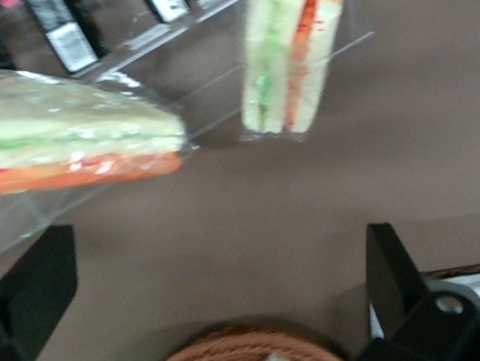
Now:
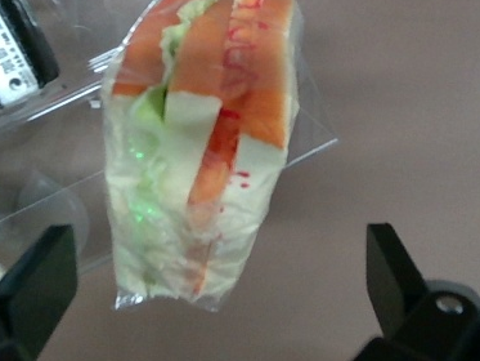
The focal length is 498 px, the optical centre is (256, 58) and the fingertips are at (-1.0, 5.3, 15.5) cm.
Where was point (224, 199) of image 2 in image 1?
[311, 38]
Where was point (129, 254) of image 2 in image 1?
[254, 92]
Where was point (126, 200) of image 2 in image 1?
[258, 49]
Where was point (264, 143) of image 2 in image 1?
[330, 1]
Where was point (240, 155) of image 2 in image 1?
[318, 10]
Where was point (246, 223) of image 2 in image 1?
[321, 57]
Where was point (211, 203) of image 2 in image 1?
[305, 39]
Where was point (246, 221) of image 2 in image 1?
[321, 55]
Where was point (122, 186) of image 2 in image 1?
[257, 40]
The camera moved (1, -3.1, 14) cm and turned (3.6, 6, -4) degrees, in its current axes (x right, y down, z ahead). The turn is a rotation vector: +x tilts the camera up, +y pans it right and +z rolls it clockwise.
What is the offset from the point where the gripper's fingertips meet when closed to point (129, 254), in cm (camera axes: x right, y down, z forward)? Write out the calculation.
Match in image 1: (254, 92)
Lens distortion: small
Without the rotation = (254, 92) rotated by (-3.6, -6, 4) degrees = (198, 122)
Parallax in y = 122 - 254 = -132 px
Pixels from centre = 122 - 58 = 64 px
Depth = (focal length * move down - pixels from centre * move ahead) / parallax = (498 * (-3.1) - 64 * 14) / (-132) = (-1543.8 - 896) / (-132) = -2439.8 / (-132) = 18.5 cm
Right of the camera = (x - centre x) * depth / focal length = (129 - 256) * 18.5 / 498 = -4.7 cm
Down from the camera = (y - centre y) * depth / focal length = (254 - 58) * 18.5 / 498 = 7.3 cm
Offset = (right, down, depth) - fingertips = (-4.7, 7.3, 18.5) - (-1.0, 5.3, 15.5) = (-3.7, 2.0, 3.0) cm
Is that point where the fingertips would close? no
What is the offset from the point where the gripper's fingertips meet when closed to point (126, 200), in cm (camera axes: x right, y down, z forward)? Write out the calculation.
Match in image 1: (258, 49)
Lens distortion: small
Without the rotation = (258, 49) rotated by (-3.6, -6, 4) degrees = (205, 79)
Parallax in y = 79 - 200 = -121 px
Pixels from centre = 79 - 58 = 21 px
Depth = (focal length * move down - pixels from centre * move ahead) / parallax = (498 * (-3.1) - 21 * 14) / (-121) = (-1543.8 - 294) / (-121) = -1837.8 / (-121) = 15.2 cm
Right of the camera = (x - centre x) * depth / focal length = (126 - 256) * 15.2 / 498 = -4.0 cm
Down from the camera = (y - centre y) * depth / focal length = (200 - 58) * 15.2 / 498 = 4.3 cm
Offset = (right, down, depth) - fingertips = (-4.0, 4.3, 15.2) - (-1.0, 5.3, 15.5) = (-3.0, -1.0, -0.3) cm
Is that point where the fingertips would close? maybe
